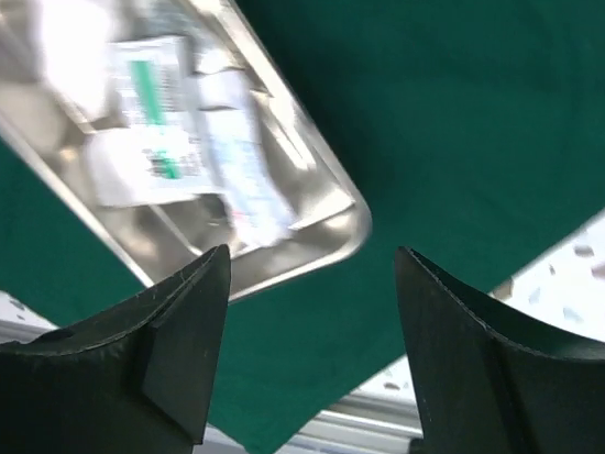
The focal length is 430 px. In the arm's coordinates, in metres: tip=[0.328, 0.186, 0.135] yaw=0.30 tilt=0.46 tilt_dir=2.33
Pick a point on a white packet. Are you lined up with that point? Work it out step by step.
White packet: at (76, 21)
Spot straight below the gripper: (356, 147)
Offset right in the picture ≈ -0.158 m
Offset up in the picture ≈ 0.067 m
Picture right, in the arm's axes = (cos(yaw), sin(yaw)) = (cos(0.30), sin(0.30)) = (0.955, 0.296)
Picture up, in the arm's axes = (-sin(yaw), cos(yaw)) = (-0.296, 0.955)
Move = offset right · picture right + offset up · picture up = -0.158 · (0.955, 0.296) + 0.067 · (-0.296, 0.955) = (-0.171, 0.017) m
Target = tip + move = (0.328, 0.186) + (-0.171, 0.017) = (0.157, 0.203) m
Distance to move = √((-0.171)² + 0.017²) = 0.172 m
Lined up (within 0.02 m)? 0.172 ≥ 0.02, so no
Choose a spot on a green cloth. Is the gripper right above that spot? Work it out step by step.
Green cloth: at (474, 70)
Spot straight below the gripper: (356, 147)
Offset right in the picture ≈ 0.059 m
Offset up in the picture ≈ 0.046 m
Picture right, in the arm's axes = (cos(yaw), sin(yaw)) = (cos(0.30), sin(0.30)) = (0.955, 0.296)
Picture up, in the arm's axes = (-sin(yaw), cos(yaw)) = (-0.296, 0.955)
Move = offset right · picture right + offset up · picture up = 0.059 · (0.955, 0.296) + 0.046 · (-0.296, 0.955) = (0.043, 0.061) m
Target = tip + move = (0.328, 0.186) + (0.043, 0.061) = (0.371, 0.247) m
Distance to move = √(0.043² + 0.061²) = 0.075 m
Lined up (within 0.02 m)? 0.075 ≥ 0.02, so no
